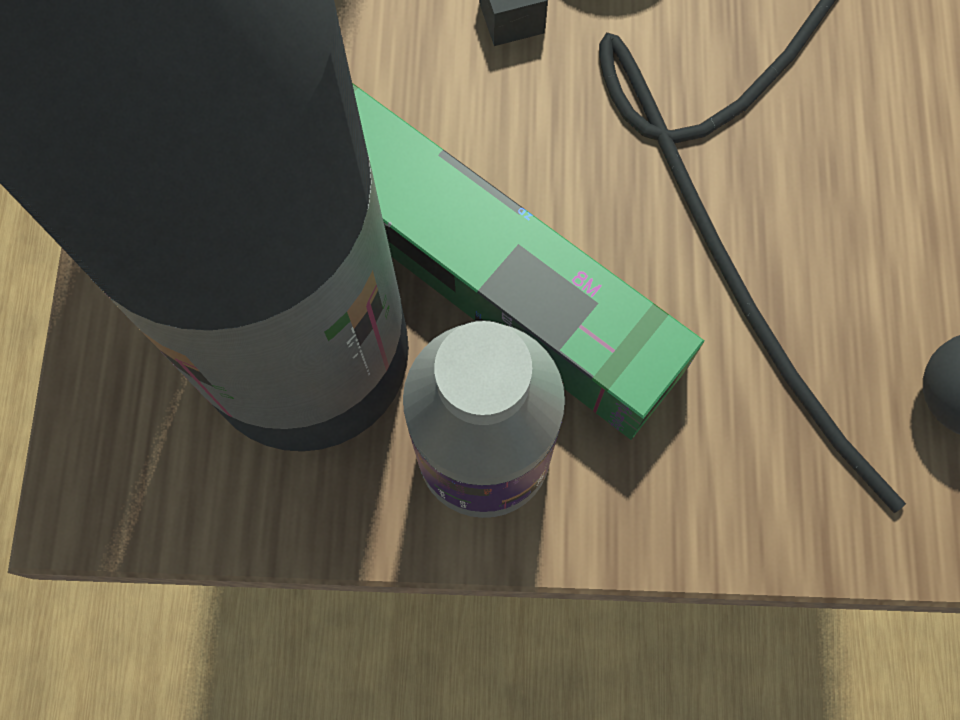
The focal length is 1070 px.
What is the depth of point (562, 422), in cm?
44.4
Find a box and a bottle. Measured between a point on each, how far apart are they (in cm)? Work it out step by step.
Box: pixel (522, 274), depth ≈ 42.3 cm
Bottle: pixel (483, 417), depth ≈ 32.5 cm
Offset in the image plane ≈ 5.4 cm
Depth offset = 42.3 - 32.5 = 9.8 cm
Total distance = √(offset in the image plane² + depth offset²) = √(5.4² + 9.8²) = 11.2 cm
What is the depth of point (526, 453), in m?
0.35
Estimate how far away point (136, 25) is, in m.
0.19
